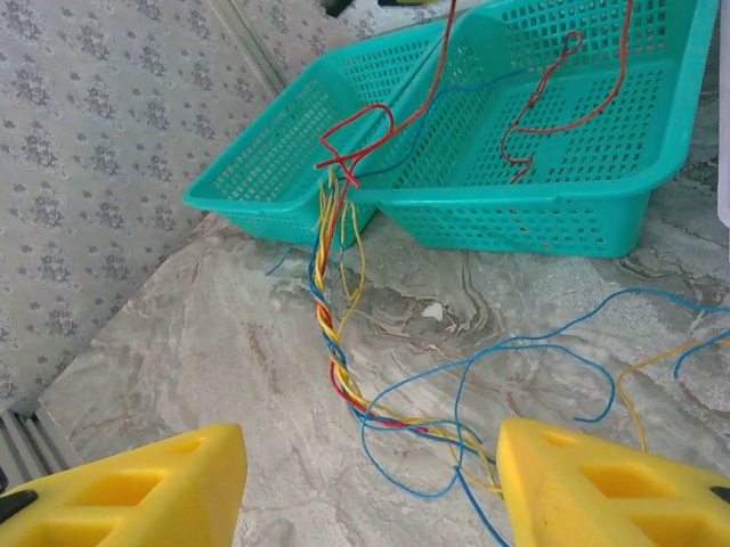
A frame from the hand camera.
Which is closer to the camera if you compare pixel (536, 277) and pixel (451, 524)?
Answer:
Pixel (451, 524) is closest.
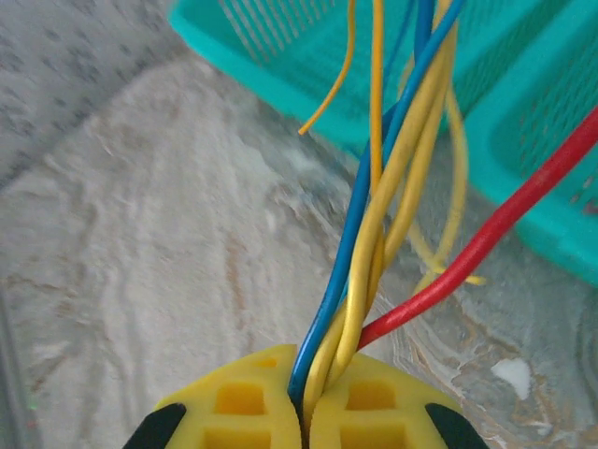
Which is closer to the camera if you compare pixel (323, 18) and pixel (0, 134)?
Answer:
Pixel (323, 18) is closest.
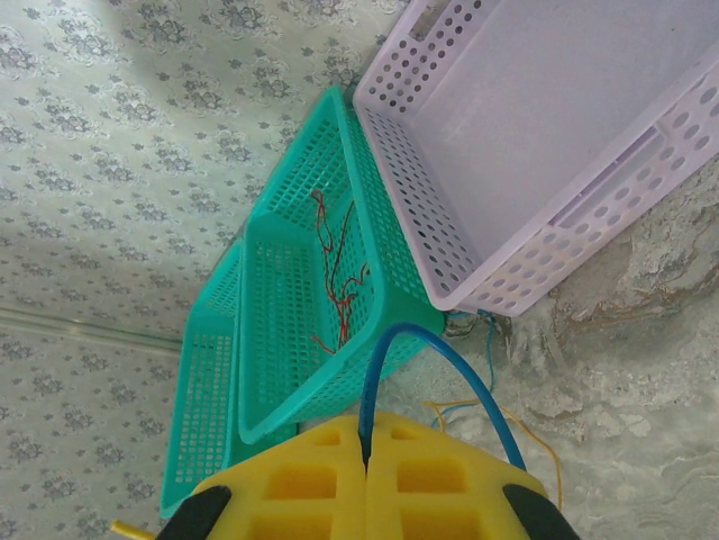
Which is closer to the camera if you compare pixel (174, 305) and pixel (297, 72)?
Answer:
Pixel (297, 72) is closest.
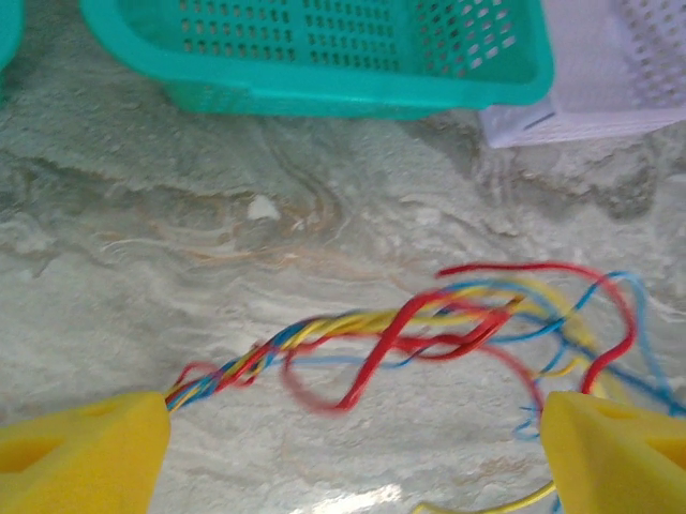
Which is closer to the camera if you compare pixel (635, 397) and pixel (120, 317)?
Answer:
Pixel (120, 317) is closest.
